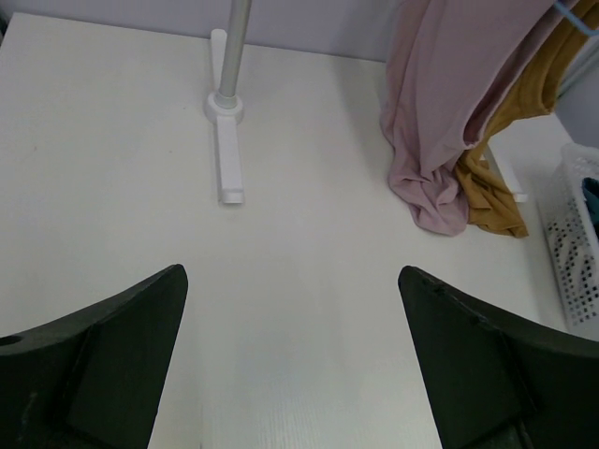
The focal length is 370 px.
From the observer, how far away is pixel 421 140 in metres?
0.567

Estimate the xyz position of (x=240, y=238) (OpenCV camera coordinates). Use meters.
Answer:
(-0.081, 0.014, 0.488)

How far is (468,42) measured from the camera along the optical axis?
439 mm

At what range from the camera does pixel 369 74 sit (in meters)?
0.746

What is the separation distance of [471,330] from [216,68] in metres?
0.633

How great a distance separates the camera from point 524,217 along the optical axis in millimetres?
647

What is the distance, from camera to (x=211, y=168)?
53.2cm

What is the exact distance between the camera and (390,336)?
1.544 ft

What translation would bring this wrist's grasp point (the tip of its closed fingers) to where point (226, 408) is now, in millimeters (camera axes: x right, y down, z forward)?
(-77, 172, 235)

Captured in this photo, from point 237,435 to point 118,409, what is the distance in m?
0.329

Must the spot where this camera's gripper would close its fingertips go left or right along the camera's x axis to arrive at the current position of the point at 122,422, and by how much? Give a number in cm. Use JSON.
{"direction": "left", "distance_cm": 4.5}

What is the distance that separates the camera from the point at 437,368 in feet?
0.369

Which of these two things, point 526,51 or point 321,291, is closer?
point 526,51

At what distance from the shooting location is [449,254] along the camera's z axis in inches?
22.14

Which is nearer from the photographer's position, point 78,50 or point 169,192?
point 169,192

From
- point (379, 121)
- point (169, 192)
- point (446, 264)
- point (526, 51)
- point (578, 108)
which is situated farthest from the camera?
point (578, 108)

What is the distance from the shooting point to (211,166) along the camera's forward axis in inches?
21.06

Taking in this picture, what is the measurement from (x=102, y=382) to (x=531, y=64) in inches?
21.04

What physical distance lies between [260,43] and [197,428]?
2.145 feet

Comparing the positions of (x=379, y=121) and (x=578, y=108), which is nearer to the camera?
(x=379, y=121)

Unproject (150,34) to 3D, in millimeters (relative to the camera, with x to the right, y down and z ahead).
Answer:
(-269, -346, 644)

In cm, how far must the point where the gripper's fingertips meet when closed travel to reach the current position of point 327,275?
34.8

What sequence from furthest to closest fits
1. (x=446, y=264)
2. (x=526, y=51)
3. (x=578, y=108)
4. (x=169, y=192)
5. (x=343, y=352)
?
(x=578, y=108) > (x=446, y=264) > (x=169, y=192) > (x=343, y=352) > (x=526, y=51)

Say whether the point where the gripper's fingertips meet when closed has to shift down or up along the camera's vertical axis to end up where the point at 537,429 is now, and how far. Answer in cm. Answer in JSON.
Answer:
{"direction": "down", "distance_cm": 1.9}

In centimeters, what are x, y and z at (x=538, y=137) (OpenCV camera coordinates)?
(52.1, -19.9, 79.1)

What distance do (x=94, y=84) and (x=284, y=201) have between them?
0.348 m

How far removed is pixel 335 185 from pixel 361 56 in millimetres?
359
